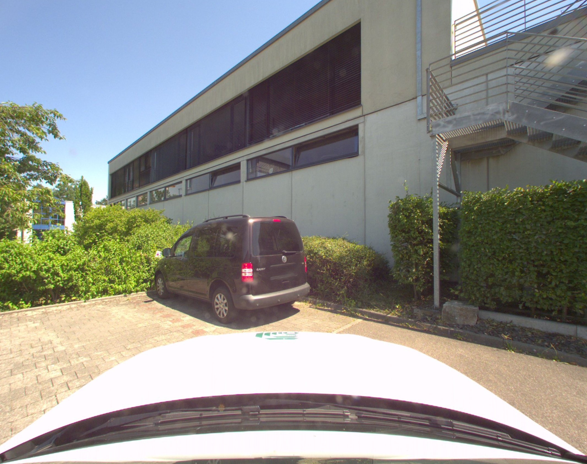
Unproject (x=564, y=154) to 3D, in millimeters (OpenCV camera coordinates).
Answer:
(4279, -1217, 4609)

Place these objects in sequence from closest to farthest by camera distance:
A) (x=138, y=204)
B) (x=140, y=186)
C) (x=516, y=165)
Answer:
(x=516, y=165) → (x=140, y=186) → (x=138, y=204)

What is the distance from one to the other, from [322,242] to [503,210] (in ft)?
10.8

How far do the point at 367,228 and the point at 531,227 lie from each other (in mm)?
4255

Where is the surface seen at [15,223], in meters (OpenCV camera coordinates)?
(-7.50, -0.22, 6.59)

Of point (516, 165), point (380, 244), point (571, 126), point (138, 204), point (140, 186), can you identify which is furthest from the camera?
point (138, 204)

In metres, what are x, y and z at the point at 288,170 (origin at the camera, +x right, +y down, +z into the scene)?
(-0.24, -2.31, 10.18)

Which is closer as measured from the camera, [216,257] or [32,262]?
[216,257]

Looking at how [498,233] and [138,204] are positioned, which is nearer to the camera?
[498,233]

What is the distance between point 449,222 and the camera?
5470mm

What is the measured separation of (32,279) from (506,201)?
8802 millimetres

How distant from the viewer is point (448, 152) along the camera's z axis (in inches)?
224

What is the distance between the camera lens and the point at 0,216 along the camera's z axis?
680 centimetres

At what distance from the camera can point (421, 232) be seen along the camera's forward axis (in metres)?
5.19

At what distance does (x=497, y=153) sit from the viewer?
610 centimetres

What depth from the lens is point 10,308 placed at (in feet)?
16.5

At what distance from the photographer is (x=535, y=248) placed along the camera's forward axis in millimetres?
3958

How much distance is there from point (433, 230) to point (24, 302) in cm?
821

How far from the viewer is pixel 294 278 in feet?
16.0

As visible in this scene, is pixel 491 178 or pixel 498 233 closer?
pixel 498 233

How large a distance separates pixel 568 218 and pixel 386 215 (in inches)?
93.6

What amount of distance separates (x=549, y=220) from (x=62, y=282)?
345 inches

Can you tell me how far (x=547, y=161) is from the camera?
5.65m
